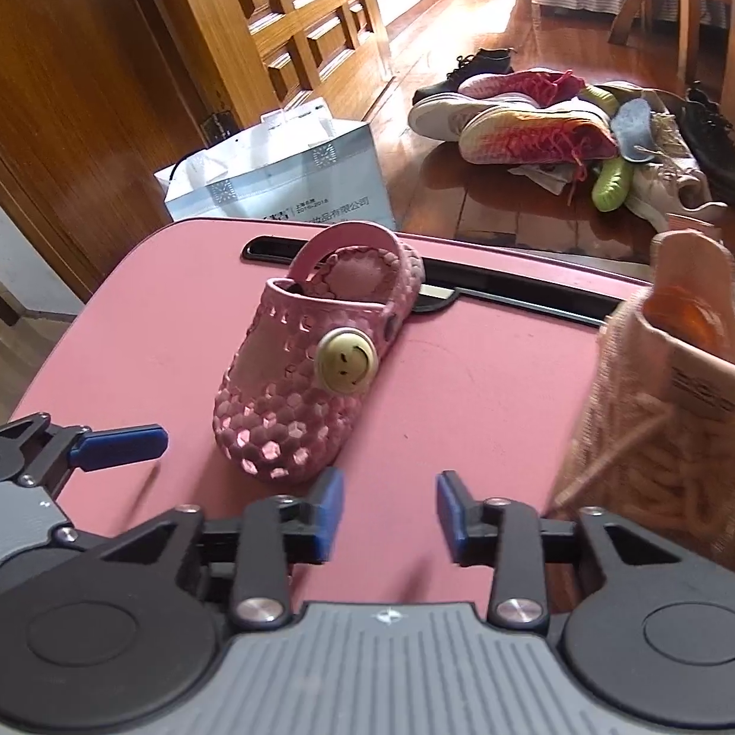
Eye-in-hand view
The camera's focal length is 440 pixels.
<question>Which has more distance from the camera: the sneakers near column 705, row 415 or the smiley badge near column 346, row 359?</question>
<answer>the smiley badge</answer>
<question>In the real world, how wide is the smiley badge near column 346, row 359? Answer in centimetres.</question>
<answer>2.6 cm</answer>
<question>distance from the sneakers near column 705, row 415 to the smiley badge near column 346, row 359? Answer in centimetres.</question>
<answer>13.1 cm</answer>
